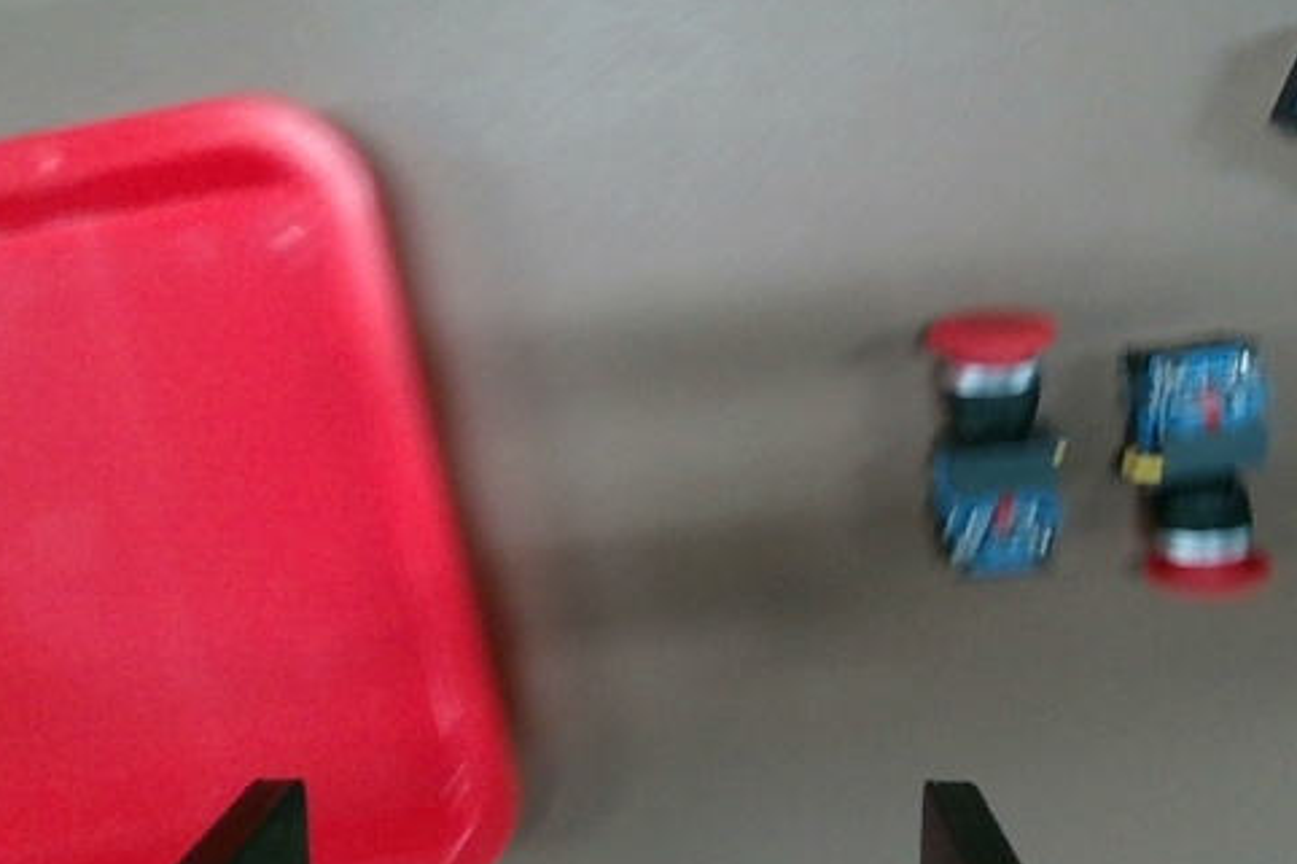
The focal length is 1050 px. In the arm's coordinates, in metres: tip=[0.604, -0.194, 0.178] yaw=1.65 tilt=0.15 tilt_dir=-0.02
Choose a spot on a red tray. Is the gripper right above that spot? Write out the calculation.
Red tray: at (141, 561)
Going straight down, the gripper lands at: (659, 464)
Error right in the picture ≈ -0.178 m
Error up in the picture ≈ -0.030 m
Picture right, in the arm's axes = (cos(yaw), sin(yaw)) = (cos(1.65), sin(1.65)) = (-0.079, 0.997)
Picture up, in the arm's axes = (-sin(yaw), cos(yaw)) = (-0.997, -0.079)
Move = error right × picture right + error up × picture up = -0.178 × (-0.079, 0.997) + (-0.030) × (-0.997, -0.079) = (0.044, -0.175) m
New position = tip + move = (0.604, -0.194) + (0.044, -0.175) = (0.648, -0.369) m
Distance to move = √(0.044² + (-0.175)²) = 0.180 m
Lined up (within 0.02 m)? 0.180 ≥ 0.02, so no
